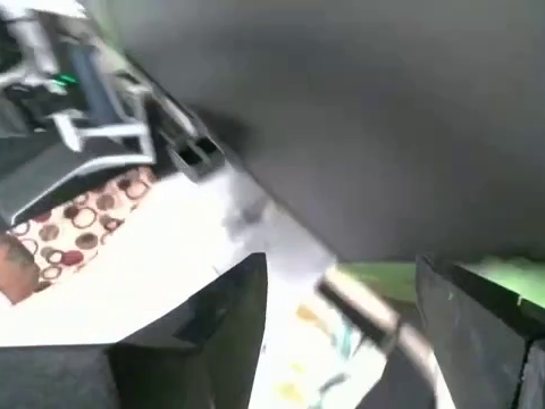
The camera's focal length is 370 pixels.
Question: What's the camera's distance to the point at (485, 103)? Measure in centimeters.
Answer: 18 cm

Question: Hey, which is nearer the camera, the point at (267, 82) or the point at (512, 111)?
Answer: the point at (512, 111)

Question: How far into the scene is the point at (248, 263), counting from the camera? Measure in centimeters.
Answer: 10 cm

